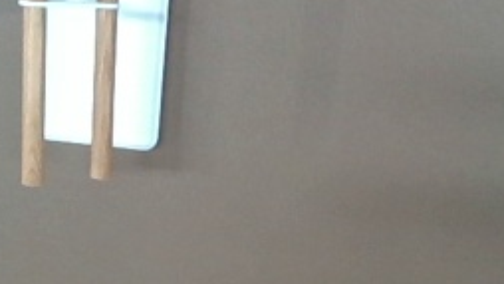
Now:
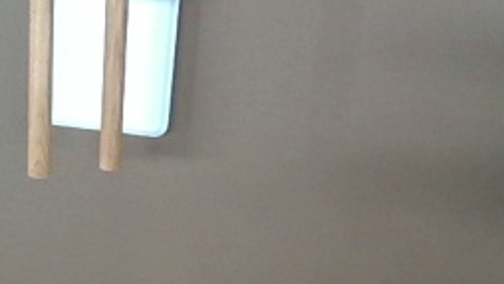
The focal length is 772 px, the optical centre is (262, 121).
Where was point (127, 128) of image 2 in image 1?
[117, 141]
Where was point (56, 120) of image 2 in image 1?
[48, 133]
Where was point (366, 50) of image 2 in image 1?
[347, 63]
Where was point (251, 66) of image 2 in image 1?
[236, 80]
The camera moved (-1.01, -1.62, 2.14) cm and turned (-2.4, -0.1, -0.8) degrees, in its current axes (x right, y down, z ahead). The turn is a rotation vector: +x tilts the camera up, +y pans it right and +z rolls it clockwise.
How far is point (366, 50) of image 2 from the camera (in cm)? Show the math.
Match in image 1: (347, 63)
Lens distortion: small
Without the rotation = (347, 63) rotated by (2.4, 0.1, 0.8) degrees = (350, 32)
Parallax in y = 32 - 50 = -18 px
Pixels from centre = 32 - 121 = -89 px
Depth = (focal length × move down - pixels from centre × move ahead) / parallax = (772 × (-1.62) - (-89) × 2.14) / (-18) = (-1250.64 - (-190.46)) / (-18) = -1060.18 / (-18) = 58.9 cm
